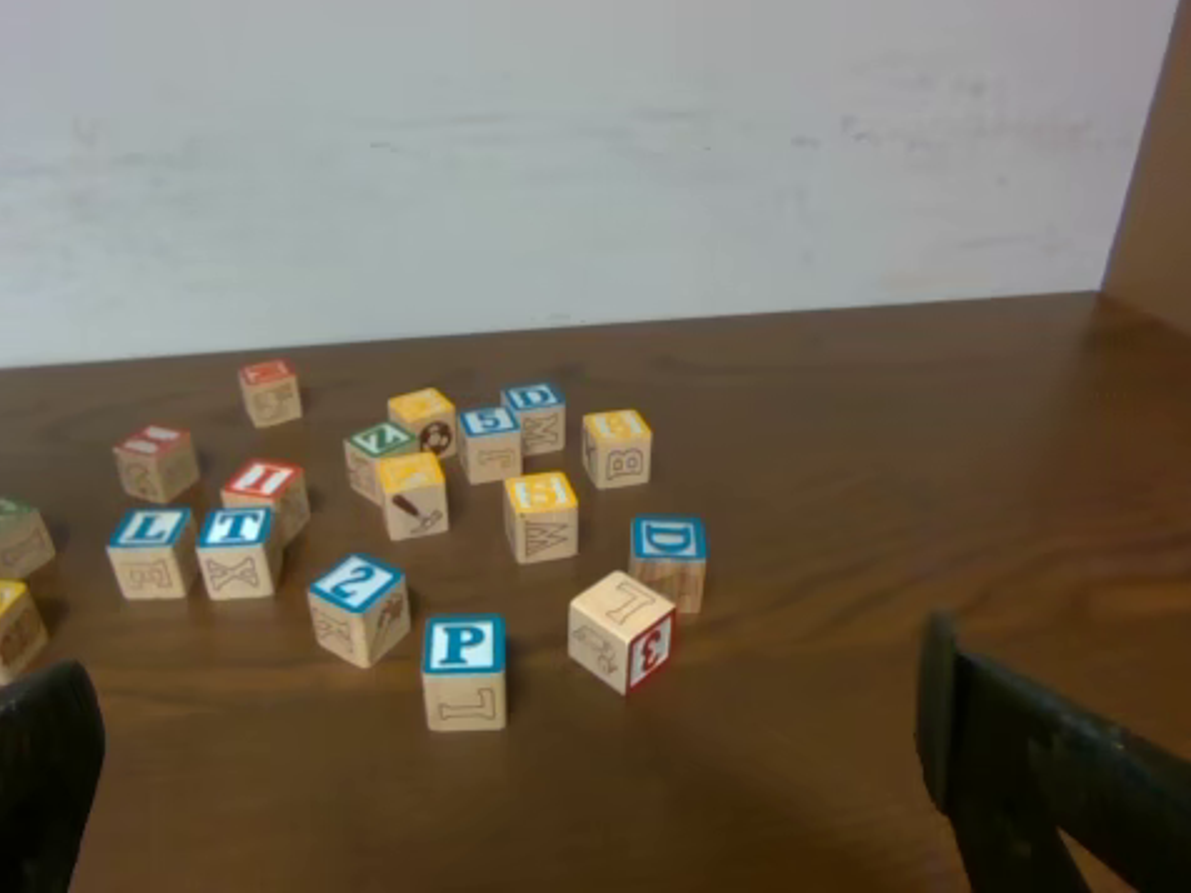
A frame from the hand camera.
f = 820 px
Determine the physical width of the yellow-faced cube at (541, 496).

About 0.032 m.

